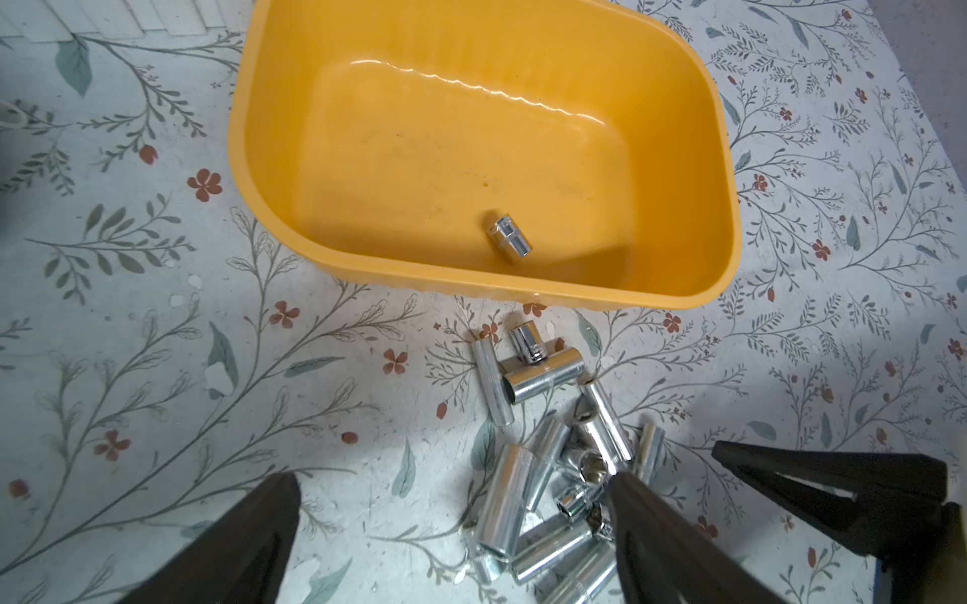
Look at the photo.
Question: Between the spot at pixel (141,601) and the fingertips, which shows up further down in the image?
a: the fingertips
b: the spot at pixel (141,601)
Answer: b

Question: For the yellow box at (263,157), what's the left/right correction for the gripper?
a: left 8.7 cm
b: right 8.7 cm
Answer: a

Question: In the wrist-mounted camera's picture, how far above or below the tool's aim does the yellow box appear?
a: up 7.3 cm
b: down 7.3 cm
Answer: a

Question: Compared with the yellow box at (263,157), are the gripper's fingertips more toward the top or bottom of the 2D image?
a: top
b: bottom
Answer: b

